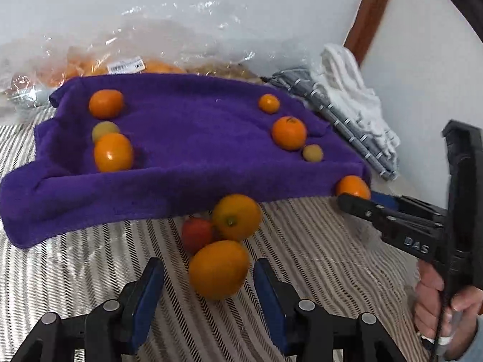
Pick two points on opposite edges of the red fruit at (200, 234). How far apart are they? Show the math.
Actual size ≈ 2.0 cm
Edge pixels: (181, 238), (213, 232)
Apparent size = √((213 - 181)² + (238 - 232)²) = 33 px
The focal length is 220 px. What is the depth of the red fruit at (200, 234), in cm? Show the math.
Depth = focal length · actual size / apparent size = 220 · 2.0 / 33 = 13.3 cm
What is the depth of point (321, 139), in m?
0.270
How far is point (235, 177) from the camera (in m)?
0.153
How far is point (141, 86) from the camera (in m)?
0.250
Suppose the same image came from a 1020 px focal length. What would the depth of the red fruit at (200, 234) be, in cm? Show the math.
Depth = focal length · actual size / apparent size = 1020 · 2.0 / 33 = 61.8 cm
